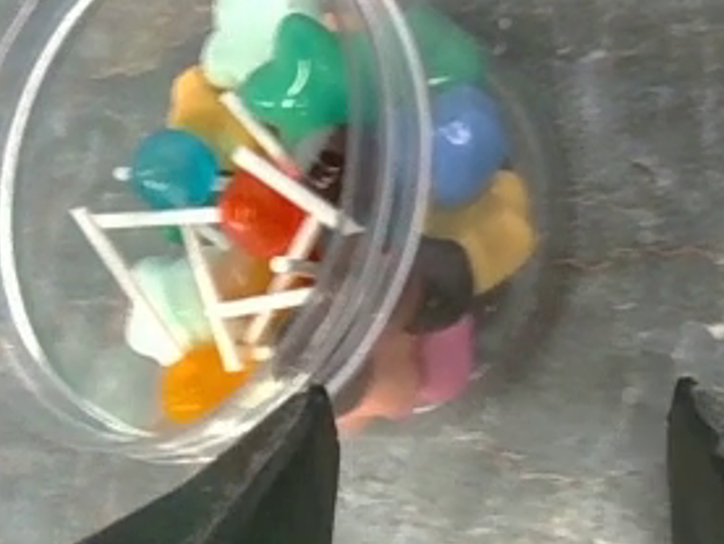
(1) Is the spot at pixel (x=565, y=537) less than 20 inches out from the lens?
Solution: yes
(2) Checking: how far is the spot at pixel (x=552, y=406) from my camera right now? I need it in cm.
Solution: That's 19.2 centimeters.
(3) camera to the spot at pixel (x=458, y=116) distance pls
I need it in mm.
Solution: It's 166 millimeters away.
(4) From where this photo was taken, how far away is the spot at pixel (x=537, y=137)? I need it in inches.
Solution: 7.9 inches or so.
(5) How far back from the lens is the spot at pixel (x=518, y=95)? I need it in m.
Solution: Roughly 0.203 meters.
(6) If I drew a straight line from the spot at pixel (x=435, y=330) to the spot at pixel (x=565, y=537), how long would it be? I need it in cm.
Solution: The distance is about 4.8 centimeters.
